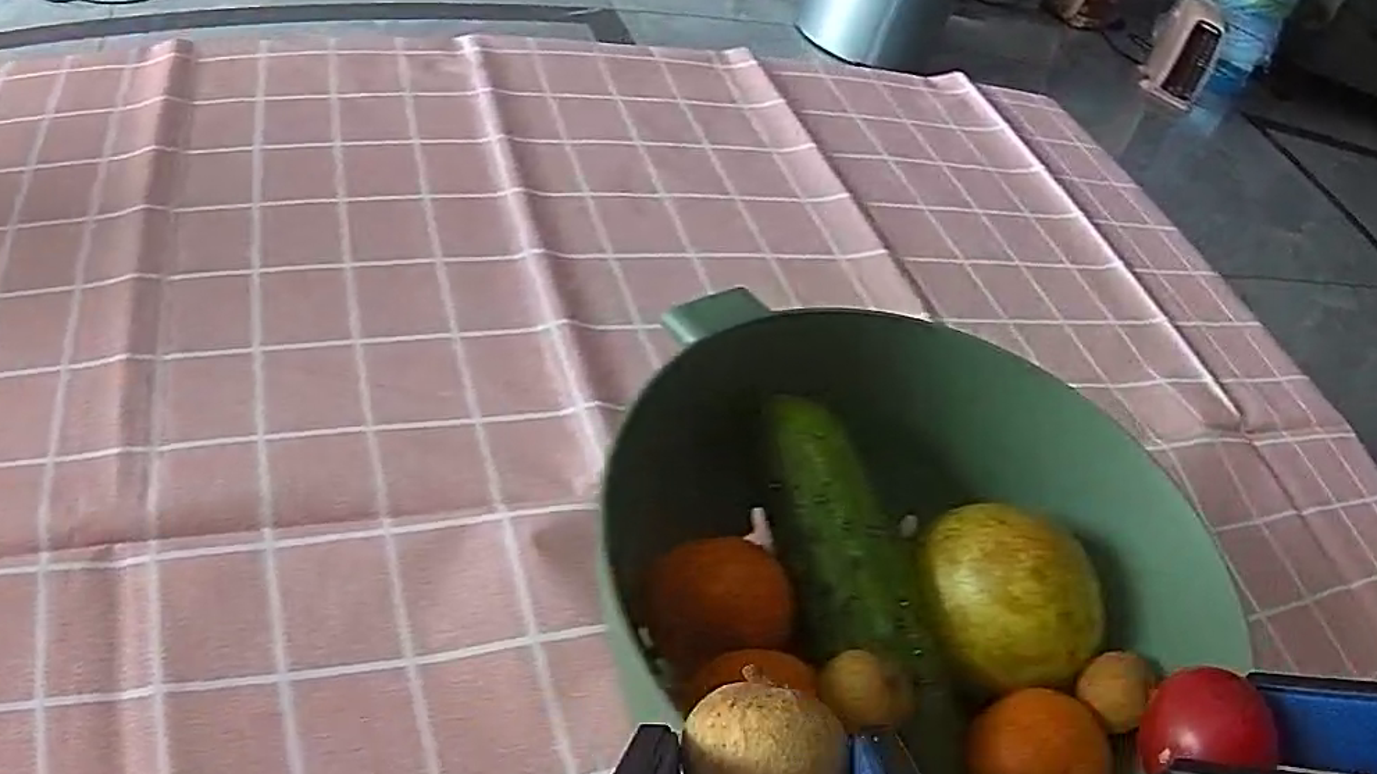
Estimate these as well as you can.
Query: Ignore everything else; how wide is the yellow fruit at column 1015, row 596? Answer in a sentence.
Result: That'd be about 5.6 centimeters.
Query: Depth-wise, which is further back, the small golden-brown fruit at column 759, row 753 or the yellow fruit at column 1015, row 596? Answer in a sentence.
Result: The yellow fruit lies farther out.
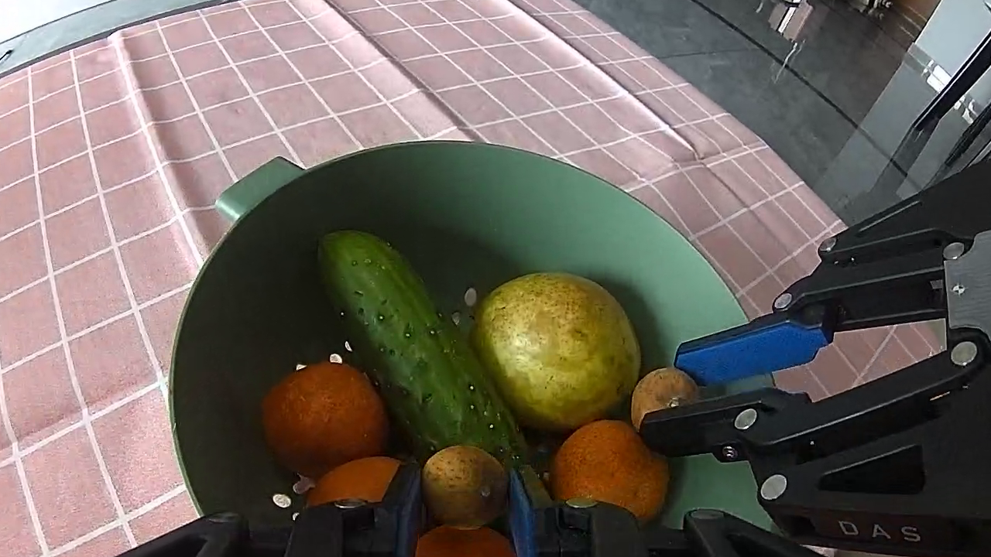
Query: Depth-wise, which is further back, the round green plastic colander or the yellow fruit at column 560, row 351? Answer in a sentence.
Result: The round green plastic colander lies farther out.
